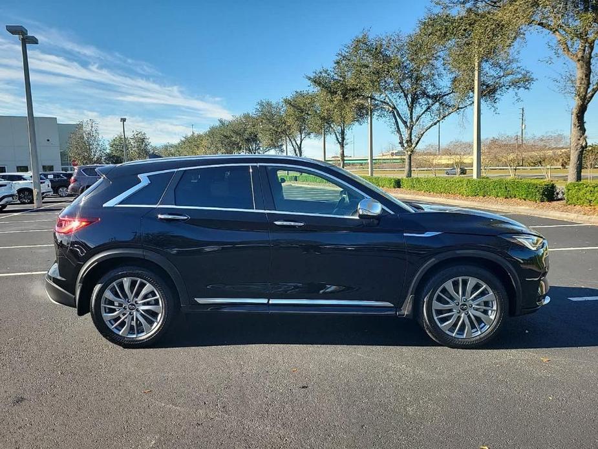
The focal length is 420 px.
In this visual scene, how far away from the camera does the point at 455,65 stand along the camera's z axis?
61.0 feet

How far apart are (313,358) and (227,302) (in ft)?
3.06

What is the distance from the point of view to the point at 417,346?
13.1ft

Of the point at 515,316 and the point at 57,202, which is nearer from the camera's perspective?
the point at 515,316

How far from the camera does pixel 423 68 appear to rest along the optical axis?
2381 cm

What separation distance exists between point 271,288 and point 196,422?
1346 millimetres

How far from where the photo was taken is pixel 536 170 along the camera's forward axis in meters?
63.4

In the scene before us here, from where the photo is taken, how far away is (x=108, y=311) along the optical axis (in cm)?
396

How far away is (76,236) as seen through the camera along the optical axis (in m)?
3.90

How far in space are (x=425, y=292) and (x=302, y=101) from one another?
35916 mm

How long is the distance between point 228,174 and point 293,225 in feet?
2.71

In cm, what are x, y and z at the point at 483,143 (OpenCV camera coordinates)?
(1659, -722, 3806)

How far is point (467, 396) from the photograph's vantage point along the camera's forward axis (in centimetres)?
312

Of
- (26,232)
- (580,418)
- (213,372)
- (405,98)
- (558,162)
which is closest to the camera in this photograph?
(580,418)

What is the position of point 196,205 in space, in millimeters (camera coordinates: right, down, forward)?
(-951, -178, 3949)

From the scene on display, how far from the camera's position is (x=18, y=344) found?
163 inches

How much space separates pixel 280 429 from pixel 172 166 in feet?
8.38

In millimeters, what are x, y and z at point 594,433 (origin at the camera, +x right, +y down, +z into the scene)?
(1847, 1304, 2652)

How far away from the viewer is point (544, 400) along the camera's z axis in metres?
3.05

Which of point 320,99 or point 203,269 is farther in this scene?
point 320,99

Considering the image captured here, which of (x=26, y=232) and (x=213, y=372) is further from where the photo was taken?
(x=26, y=232)

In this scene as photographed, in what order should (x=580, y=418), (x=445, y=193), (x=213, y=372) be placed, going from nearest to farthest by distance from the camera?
1. (x=580, y=418)
2. (x=213, y=372)
3. (x=445, y=193)

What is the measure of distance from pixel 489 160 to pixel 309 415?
128 ft
